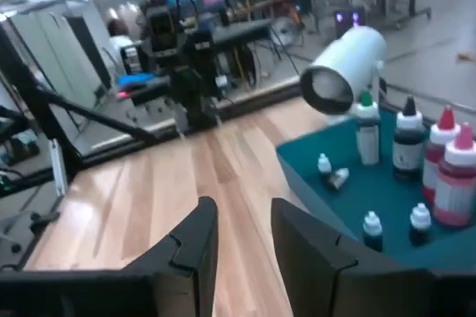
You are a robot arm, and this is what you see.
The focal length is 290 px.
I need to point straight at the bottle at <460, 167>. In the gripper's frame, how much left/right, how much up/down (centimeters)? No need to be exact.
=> right by 24cm, down by 6cm
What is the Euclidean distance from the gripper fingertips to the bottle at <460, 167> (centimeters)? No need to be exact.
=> 30cm
